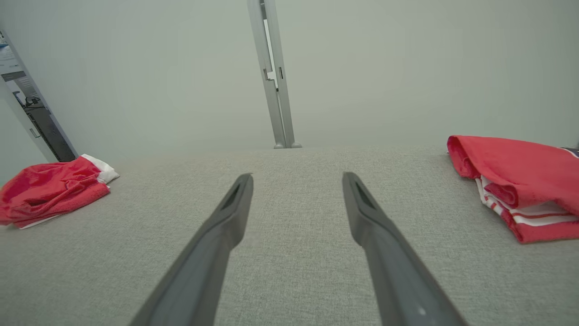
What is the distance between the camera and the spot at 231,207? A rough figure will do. It's about 3 inches away.
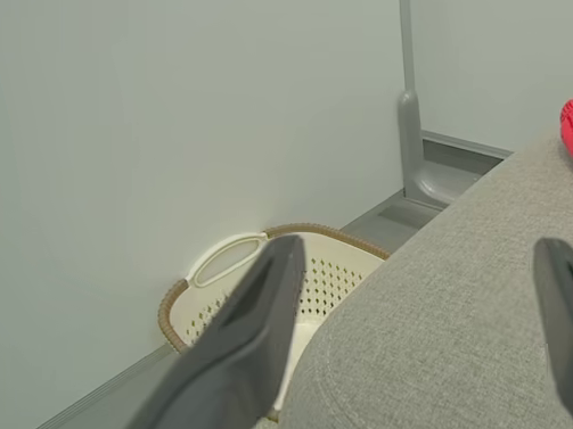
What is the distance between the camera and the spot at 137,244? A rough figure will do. It's about 25 inches away.
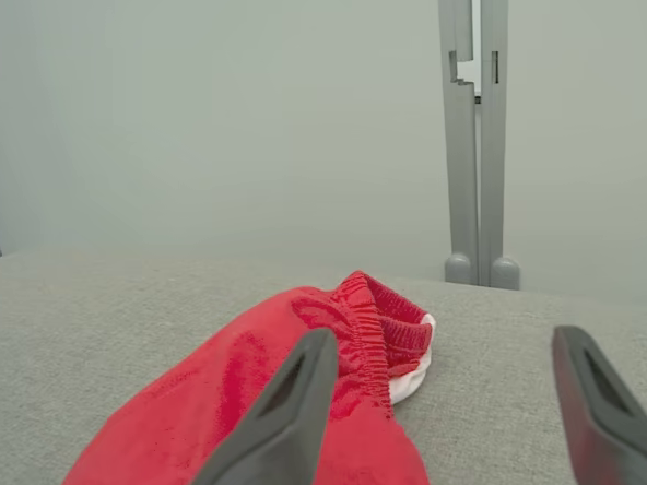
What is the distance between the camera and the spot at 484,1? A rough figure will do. It's about 24 inches away.
